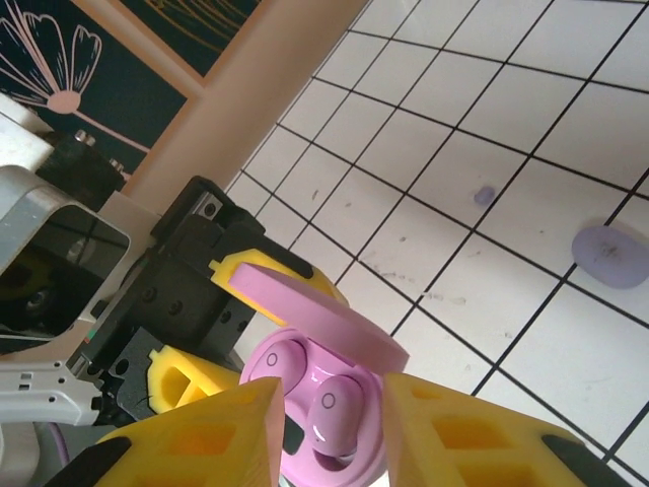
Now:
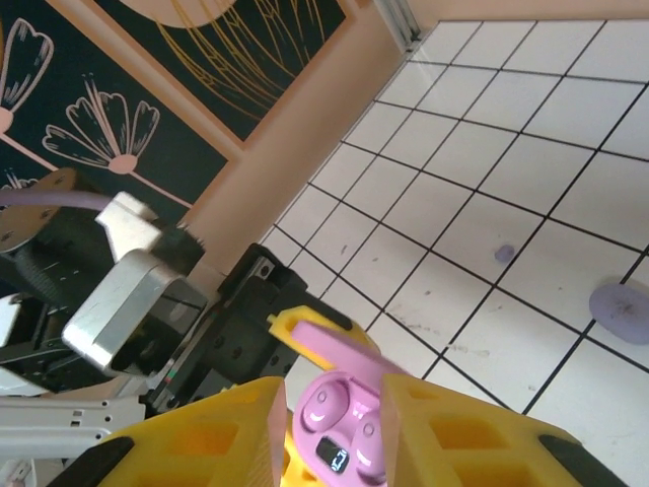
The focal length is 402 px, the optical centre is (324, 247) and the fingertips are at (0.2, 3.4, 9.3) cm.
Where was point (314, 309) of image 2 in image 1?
[267, 254]
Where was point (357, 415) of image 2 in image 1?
[315, 382]
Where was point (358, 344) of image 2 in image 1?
[320, 295]
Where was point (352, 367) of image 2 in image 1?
[311, 324]
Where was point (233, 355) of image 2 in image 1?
[171, 311]
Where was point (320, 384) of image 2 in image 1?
[272, 344]
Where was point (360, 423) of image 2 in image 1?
[318, 392]
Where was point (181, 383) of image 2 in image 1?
[100, 345]
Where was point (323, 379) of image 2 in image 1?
[276, 339]
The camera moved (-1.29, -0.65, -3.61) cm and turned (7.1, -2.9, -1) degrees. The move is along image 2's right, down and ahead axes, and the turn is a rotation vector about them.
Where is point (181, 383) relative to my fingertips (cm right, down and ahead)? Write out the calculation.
Same point in image 1: (100, 345)
Lens distortion: small
With the camera's turn undone = (100, 345) rotated by (-7.1, 2.9, 1) degrees = (116, 392)
Parallax in x = 116 - 181 = -65 px
Pixels from centre = 116 - 324 = -208 px
Depth = (focal length * move right - pixels from centre * move ahead) / parallax = (402 * (-1.29) - (-208) * (-3.61)) / (-65) = (-518.58 - 750.88) / (-65) = -1269.46 / (-65) = 19.5 cm
Right of the camera = (x - centre x) * depth / focal length = (181 - 324) * 19.5 / 402 = -6.9 cm
Down from the camera = (y - centre y) * depth / focal length = (383 - 247) * 19.5 / 402 = 6.6 cm
From the fingertips = (right, down, depth) - fingertips = (-6.9, 6.6, 19.5) - (0.2, 3.4, 9.3) = (-7.1, 3.2, 10.2) cm
Between the fingers? no
